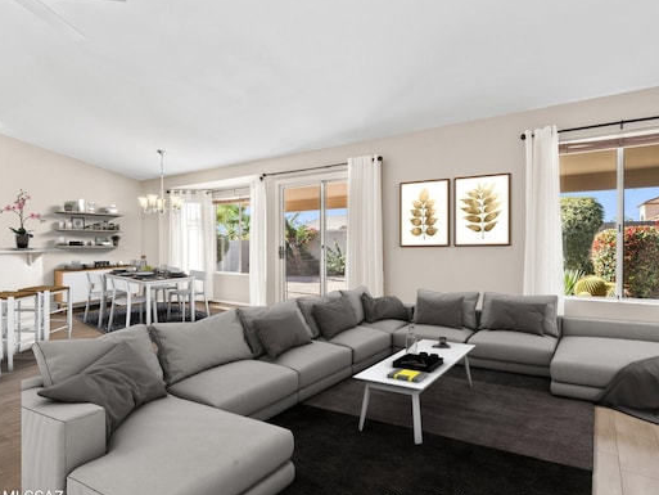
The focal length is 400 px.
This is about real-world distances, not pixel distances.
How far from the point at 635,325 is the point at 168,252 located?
8403 mm

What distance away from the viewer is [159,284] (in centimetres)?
611

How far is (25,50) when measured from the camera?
179 inches

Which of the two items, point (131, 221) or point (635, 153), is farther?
point (131, 221)

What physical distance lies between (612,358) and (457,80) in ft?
9.69

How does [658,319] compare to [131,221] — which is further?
[131,221]

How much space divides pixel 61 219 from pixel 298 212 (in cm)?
492

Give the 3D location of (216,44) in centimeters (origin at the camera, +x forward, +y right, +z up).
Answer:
(390, -106, 192)

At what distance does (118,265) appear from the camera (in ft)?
29.3

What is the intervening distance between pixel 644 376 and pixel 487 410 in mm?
1174

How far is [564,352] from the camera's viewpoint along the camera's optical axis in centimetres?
324

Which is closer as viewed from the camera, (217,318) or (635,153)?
(217,318)

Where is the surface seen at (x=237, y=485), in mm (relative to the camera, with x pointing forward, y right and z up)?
(1729, -384, -1001)

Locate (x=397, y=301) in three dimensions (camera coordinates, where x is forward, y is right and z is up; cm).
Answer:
(477, 83, -65)

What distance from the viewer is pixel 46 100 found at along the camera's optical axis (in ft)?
19.1

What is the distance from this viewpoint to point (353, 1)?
310cm

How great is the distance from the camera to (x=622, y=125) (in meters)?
3.93

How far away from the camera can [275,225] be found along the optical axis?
283 inches

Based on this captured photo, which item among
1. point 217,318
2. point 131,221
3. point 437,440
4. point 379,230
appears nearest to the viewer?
point 437,440

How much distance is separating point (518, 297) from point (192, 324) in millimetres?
3145

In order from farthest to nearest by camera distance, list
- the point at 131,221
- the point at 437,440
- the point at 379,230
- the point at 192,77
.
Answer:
the point at 131,221 > the point at 379,230 > the point at 192,77 > the point at 437,440

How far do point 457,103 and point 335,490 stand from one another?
4.10 metres

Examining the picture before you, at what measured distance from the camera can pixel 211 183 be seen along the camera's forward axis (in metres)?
8.21
